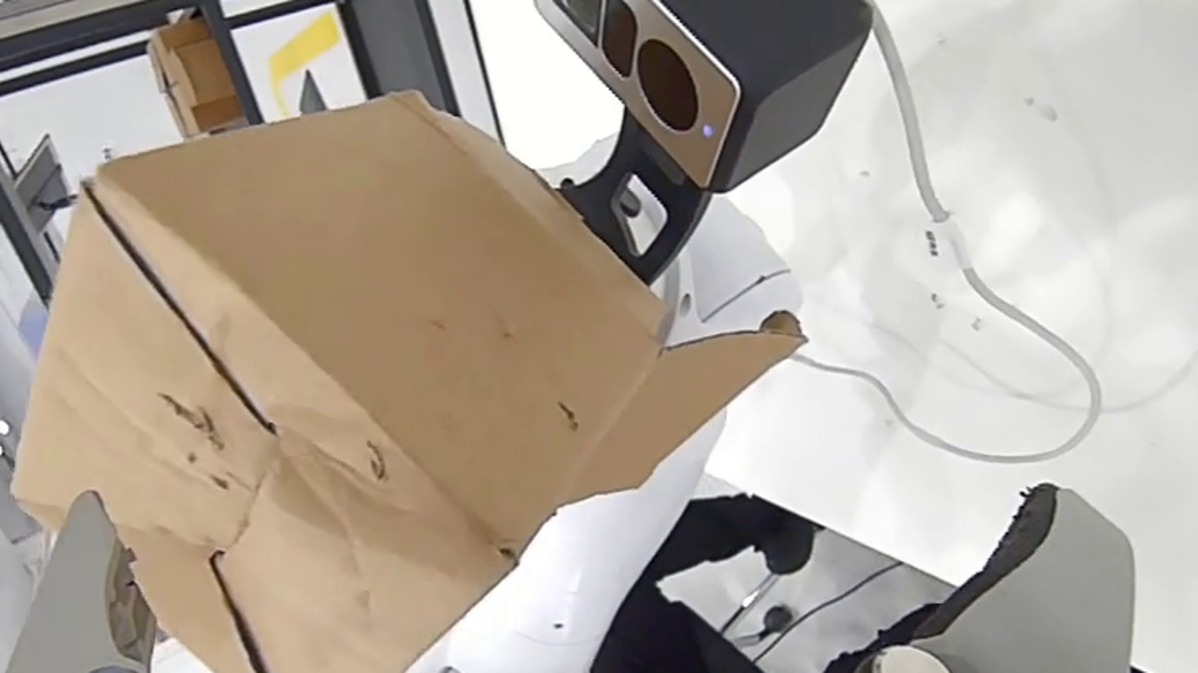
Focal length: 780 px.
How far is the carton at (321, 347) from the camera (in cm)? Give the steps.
Actual span ≈ 8.3 cm
Endpoints: (108, 163), (536, 533)
Apparent span = sqrt((536 - 108)^2 + (533 - 163)^2) = 566 px
Distance from the camera = focal length * actual span / apparent span = 780 * 8.3 / 566 = 11.4 cm
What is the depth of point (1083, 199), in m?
0.277
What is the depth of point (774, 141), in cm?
15.2
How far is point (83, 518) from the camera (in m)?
0.115
